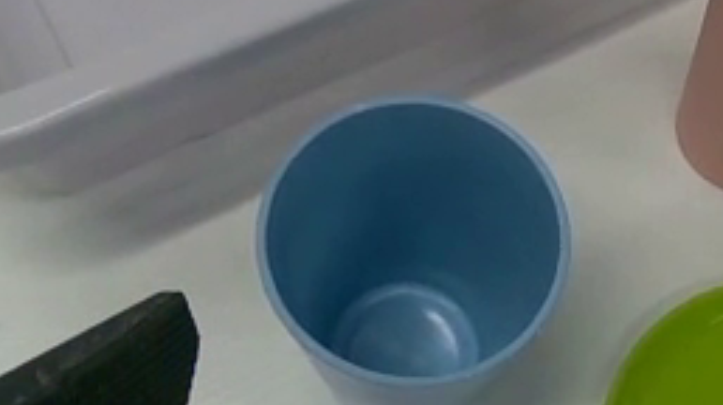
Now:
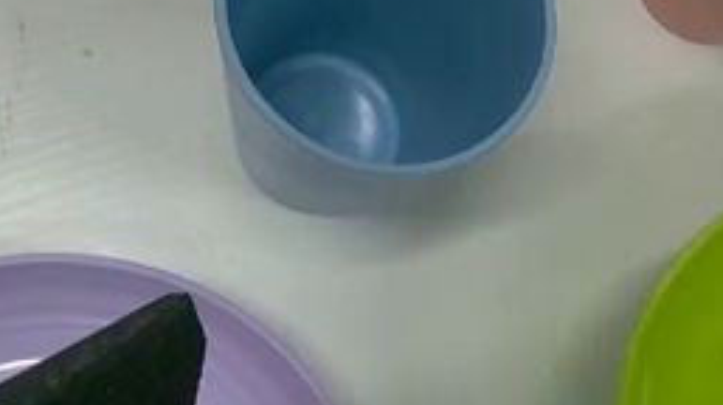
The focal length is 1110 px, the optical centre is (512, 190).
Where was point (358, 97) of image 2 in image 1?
[432, 315]
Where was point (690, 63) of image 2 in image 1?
out of view
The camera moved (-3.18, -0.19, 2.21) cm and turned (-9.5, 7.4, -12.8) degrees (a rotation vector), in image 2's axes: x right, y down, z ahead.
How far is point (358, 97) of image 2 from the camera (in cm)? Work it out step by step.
Match in image 1: (432, 315)
Lens distortion: small
Without the rotation = (432, 315) rotated by (9.5, -7.4, 12.8) degrees = (281, 95)
Shift in x = 281 - 358 = -77 px
Pixels from centre = 281 - 512 = -231 px
Depth = (focal length * move right - pixels from centre * move ahead) / shift = (1110 * (-3.18) - (-231) * 2.21) / (-77) = (-3529.8 - (-510.51)) / (-77) = -3019.29 / (-77) = 39.2 cm
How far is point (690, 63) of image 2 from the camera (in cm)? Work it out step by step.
Match in image 1: out of view, so can't triangulate
Estimated depth ≈ 44.8 cm
